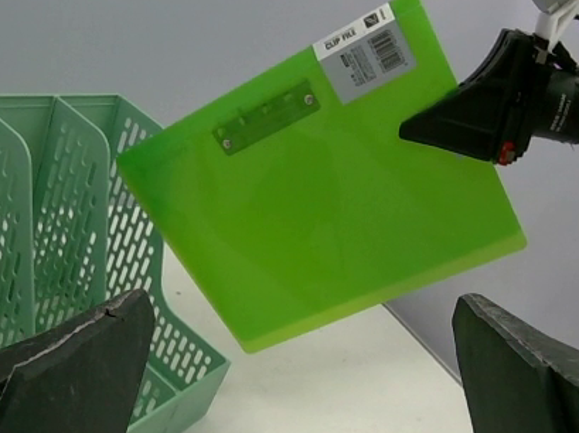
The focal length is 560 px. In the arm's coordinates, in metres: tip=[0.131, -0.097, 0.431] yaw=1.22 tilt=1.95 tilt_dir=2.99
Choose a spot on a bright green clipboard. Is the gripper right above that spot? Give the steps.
Bright green clipboard: pixel (317, 194)
Going straight down, the gripper lands: below the picture
Gap right in the picture ≈ 0.043 m
Gap up in the picture ≈ 0.344 m
Picture right, in the arm's axes = (cos(yaw), sin(yaw)) = (cos(1.22), sin(1.22)) = (0.344, 0.939)
Picture up, in the arm's axes = (-sin(yaw), cos(yaw)) = (-0.939, 0.344)
Move = gap right · picture right + gap up · picture up = 0.043 · (0.344, 0.939) + 0.344 · (-0.939, 0.344) = (-0.308, 0.159) m
New position = tip + move = (0.131, -0.097) + (-0.308, 0.159) = (-0.177, 0.062) m
Distance to move = √((-0.308)² + 0.159²) = 0.347 m
Lined up (within 0.02 m)? 0.347 ≥ 0.02, so no
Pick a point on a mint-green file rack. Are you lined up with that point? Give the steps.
Mint-green file rack: pixel (6, 237)
Going straight down, the gripper lands: below the picture
Gap right in the picture ≈ -0.188 m
Gap up in the picture ≈ 0.299 m
Picture right, in the arm's axes = (cos(yaw), sin(yaw)) = (cos(1.22), sin(1.22)) = (0.344, 0.939)
Picture up, in the arm's axes = (-sin(yaw), cos(yaw)) = (-0.939, 0.344)
Move = gap right · picture right + gap up · picture up = -0.188 · (0.344, 0.939) + 0.299 · (-0.939, 0.344) = (-0.345, -0.074) m
New position = tip + move = (0.131, -0.097) + (-0.345, -0.074) = (-0.214, -0.171) m
Distance to move = √((-0.345)² + (-0.074)²) = 0.353 m
Lined up (within 0.02 m)? 0.353 ≥ 0.02, so no
